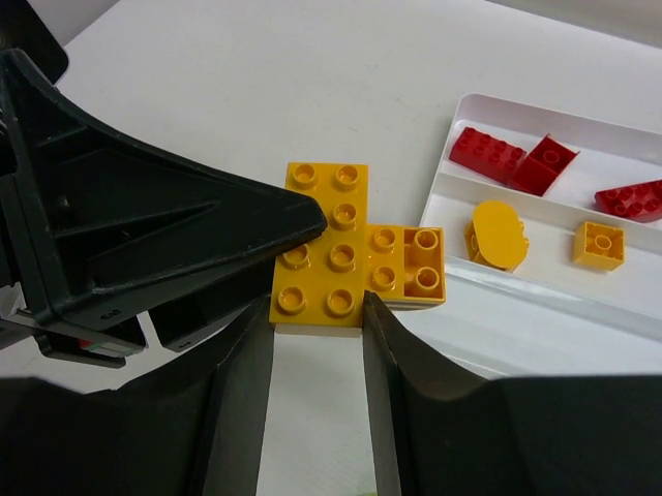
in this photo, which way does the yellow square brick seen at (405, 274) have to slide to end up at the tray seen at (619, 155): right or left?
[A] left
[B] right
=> [B]
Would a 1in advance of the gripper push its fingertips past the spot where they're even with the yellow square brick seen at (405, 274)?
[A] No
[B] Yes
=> [B]
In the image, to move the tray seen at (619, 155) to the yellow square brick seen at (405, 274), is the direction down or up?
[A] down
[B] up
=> [A]
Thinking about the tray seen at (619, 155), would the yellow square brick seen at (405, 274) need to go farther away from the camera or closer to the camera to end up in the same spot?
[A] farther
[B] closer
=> [A]
